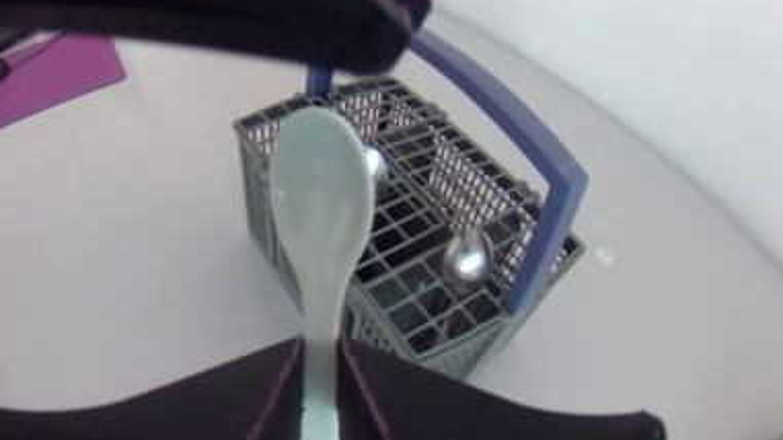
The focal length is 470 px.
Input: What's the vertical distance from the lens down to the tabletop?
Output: 32.3 cm.
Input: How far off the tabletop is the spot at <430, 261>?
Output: 11.9 cm.
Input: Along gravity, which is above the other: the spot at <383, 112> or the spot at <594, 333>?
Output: The spot at <383, 112>.
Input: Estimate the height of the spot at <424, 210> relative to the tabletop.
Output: 12.1 cm.
